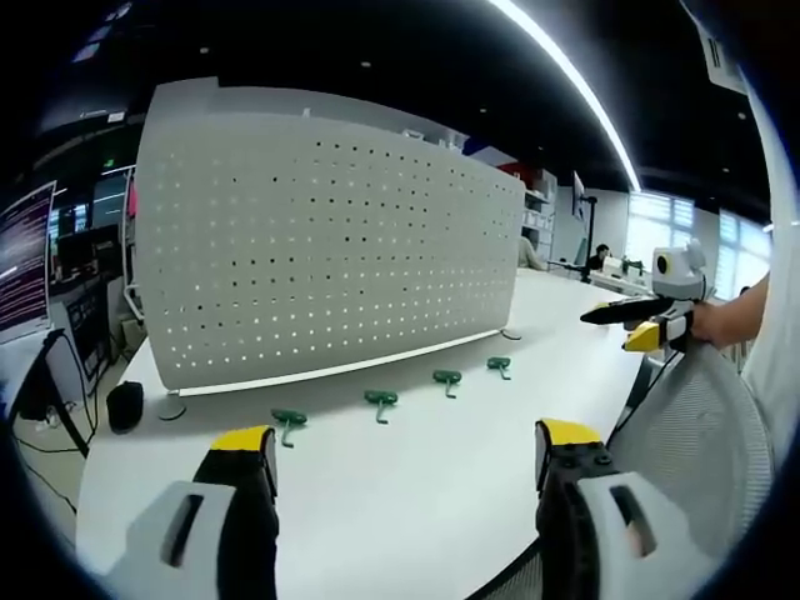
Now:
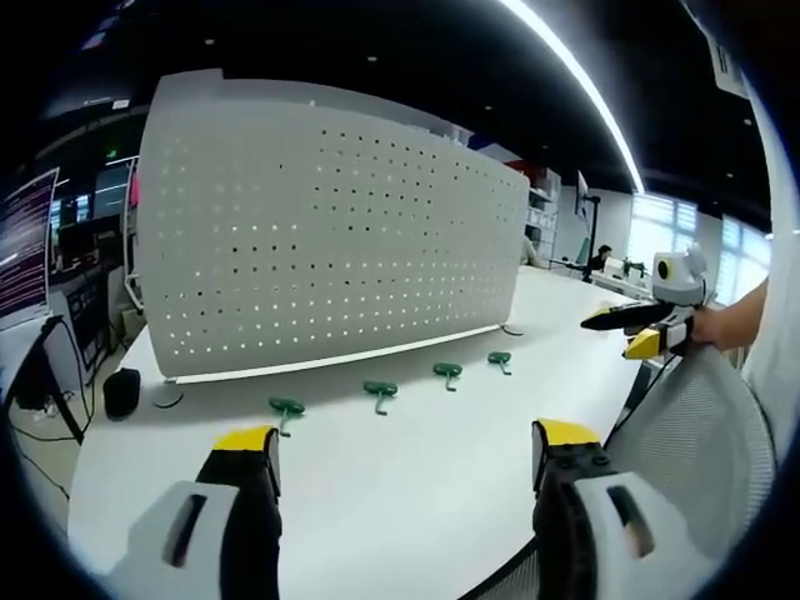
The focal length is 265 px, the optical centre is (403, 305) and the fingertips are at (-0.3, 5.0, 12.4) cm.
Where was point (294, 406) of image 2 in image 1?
[297, 417]
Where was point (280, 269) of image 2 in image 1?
[279, 281]
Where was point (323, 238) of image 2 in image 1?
[320, 249]
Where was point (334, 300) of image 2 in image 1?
[333, 311]
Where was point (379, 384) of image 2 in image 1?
[379, 393]
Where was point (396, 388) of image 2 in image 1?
[397, 396]
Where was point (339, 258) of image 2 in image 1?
[336, 269]
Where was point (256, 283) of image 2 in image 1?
[256, 295]
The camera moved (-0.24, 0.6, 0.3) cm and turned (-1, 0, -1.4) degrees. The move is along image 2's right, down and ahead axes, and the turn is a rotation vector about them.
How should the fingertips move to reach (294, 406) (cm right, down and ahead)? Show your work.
In image 1: (297, 417)
Lens distortion: too large to triangulate
Estimated depth ~ 27.1 cm
Right of the camera ~ -12.5 cm
Down from the camera ~ 11.7 cm
From the fingertips = (right, down, depth) - fingertips = (-12.5, 11.7, 27.1) - (-0.3, 5.0, 12.4) = (-12.2, 6.7, 14.7) cm
If I closed now, would that point be between the fingertips? no
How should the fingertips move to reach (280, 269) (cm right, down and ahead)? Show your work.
In image 1: (279, 281)
Lens distortion: small
With the camera's turn undone = (279, 281) rotated by (1, 0, 1.4) degrees = (279, 273)
Shift in y = 273 - 269 = 4 px, too small to triangulate
Estimated depth ~ 31.1 cm
Right of the camera ~ -15.7 cm
Down from the camera ~ -4.6 cm
From the fingertips = (right, down, depth) - fingertips = (-15.7, -4.6, 31.1) - (-0.3, 5.0, 12.4) = (-15.4, -9.6, 18.7) cm
If I closed now, would that point be between the fingertips? no
